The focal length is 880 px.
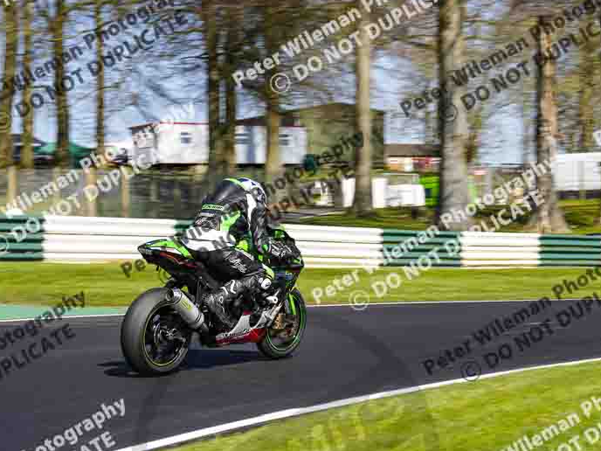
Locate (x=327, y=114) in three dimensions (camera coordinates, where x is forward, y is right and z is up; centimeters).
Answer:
(3090, 94, 393)

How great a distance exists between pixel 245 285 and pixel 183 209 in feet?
62.4

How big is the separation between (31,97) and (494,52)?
45.6 ft

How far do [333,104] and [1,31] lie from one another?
35.9ft

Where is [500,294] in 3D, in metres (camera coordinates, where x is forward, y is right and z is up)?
(16.75, 3.81, -1.31)

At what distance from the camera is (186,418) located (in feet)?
19.9

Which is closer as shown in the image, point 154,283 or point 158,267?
point 158,267

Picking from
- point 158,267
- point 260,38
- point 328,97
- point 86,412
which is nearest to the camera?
point 86,412

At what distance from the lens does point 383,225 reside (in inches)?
1122

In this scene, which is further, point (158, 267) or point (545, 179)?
point (545, 179)

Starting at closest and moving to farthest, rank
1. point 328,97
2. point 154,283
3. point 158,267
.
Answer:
point 158,267, point 154,283, point 328,97

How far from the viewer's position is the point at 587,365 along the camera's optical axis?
8461 mm

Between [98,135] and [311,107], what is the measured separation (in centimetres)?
627

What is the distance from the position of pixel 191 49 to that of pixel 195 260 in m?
14.5

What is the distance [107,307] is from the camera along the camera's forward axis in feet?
41.6

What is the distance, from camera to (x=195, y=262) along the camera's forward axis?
733 cm

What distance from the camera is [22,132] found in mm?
30264

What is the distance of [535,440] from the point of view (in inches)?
215

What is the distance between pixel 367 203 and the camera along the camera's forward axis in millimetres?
31014

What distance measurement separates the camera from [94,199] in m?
23.2

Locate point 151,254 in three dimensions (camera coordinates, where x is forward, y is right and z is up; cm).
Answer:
(703, -120, -24)

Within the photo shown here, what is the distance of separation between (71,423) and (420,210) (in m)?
29.5

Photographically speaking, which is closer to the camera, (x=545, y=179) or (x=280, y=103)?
(x=280, y=103)
